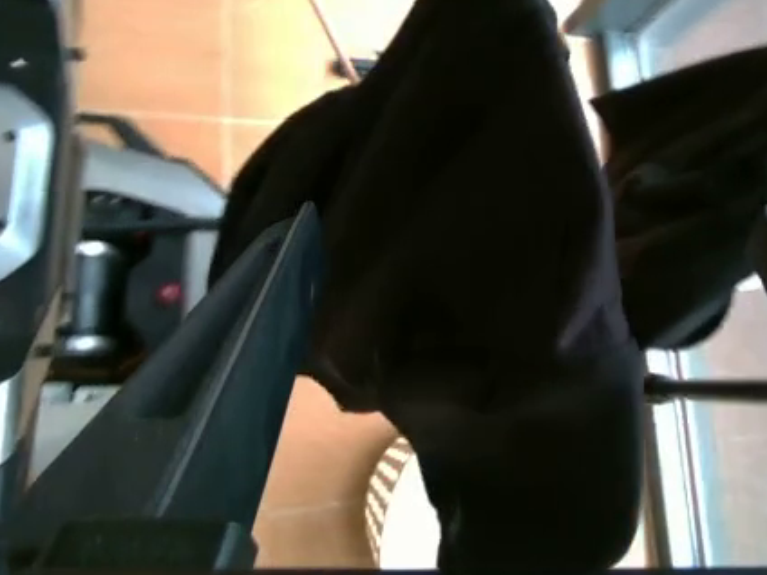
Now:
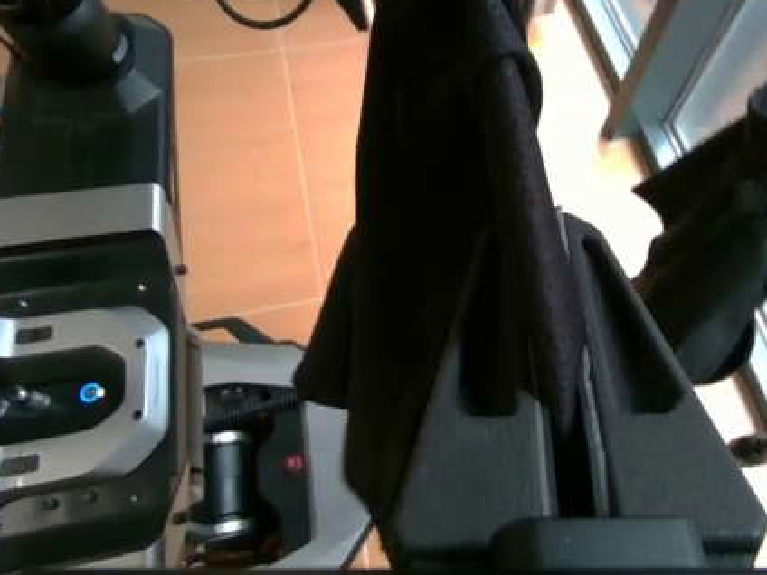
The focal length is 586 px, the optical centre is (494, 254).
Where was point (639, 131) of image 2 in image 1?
[601, 34]
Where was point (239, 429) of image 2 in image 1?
[108, 241]
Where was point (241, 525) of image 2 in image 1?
[97, 343]
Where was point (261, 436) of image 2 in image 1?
[135, 256]
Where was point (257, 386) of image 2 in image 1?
[140, 201]
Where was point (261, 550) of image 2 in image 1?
[117, 371]
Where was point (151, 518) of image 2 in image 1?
[6, 348]
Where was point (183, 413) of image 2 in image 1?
[60, 232]
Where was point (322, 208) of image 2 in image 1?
[243, 18]
